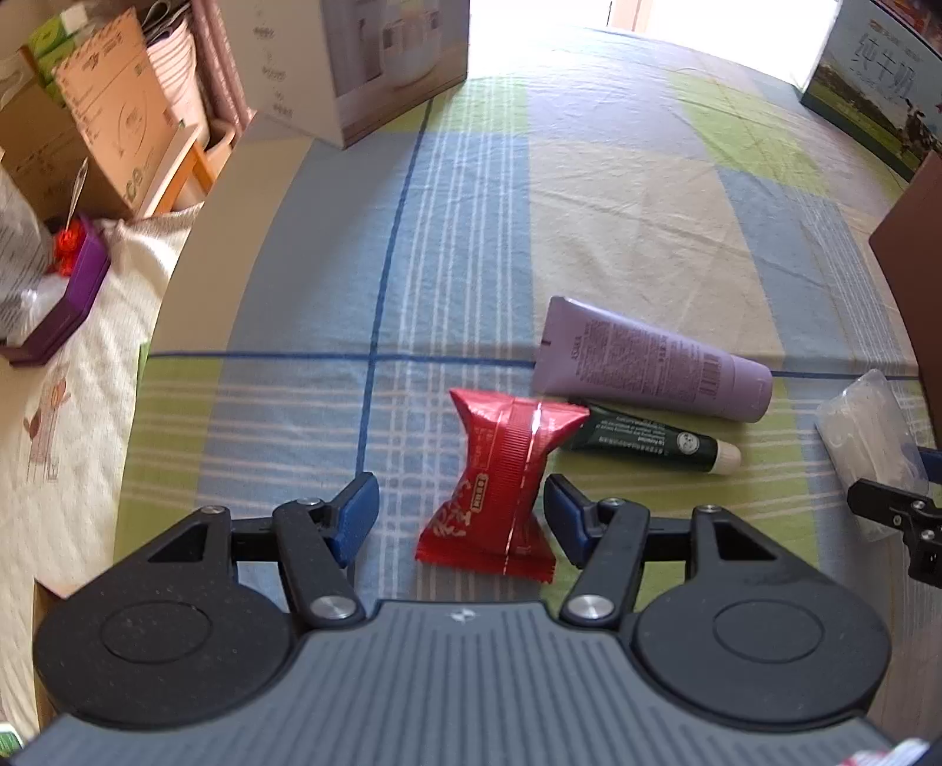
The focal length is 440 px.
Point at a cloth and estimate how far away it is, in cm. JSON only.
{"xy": [662, 184], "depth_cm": 25.1}
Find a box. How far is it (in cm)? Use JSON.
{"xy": [331, 68], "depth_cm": 20.0}
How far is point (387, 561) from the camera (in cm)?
15.7
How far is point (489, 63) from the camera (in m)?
0.318
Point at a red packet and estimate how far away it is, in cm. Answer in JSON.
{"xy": [482, 530], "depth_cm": 13.4}
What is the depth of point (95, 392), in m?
0.476
